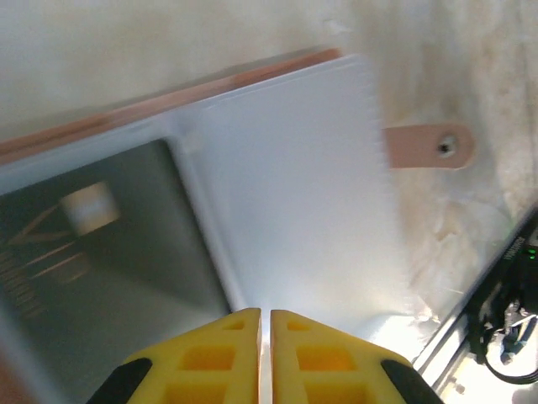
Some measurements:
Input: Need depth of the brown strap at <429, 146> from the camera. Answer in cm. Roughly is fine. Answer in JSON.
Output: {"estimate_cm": 15}
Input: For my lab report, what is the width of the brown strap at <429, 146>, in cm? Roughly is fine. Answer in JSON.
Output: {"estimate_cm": 2}
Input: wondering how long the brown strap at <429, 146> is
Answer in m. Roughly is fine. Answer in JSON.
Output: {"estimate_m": 0.04}
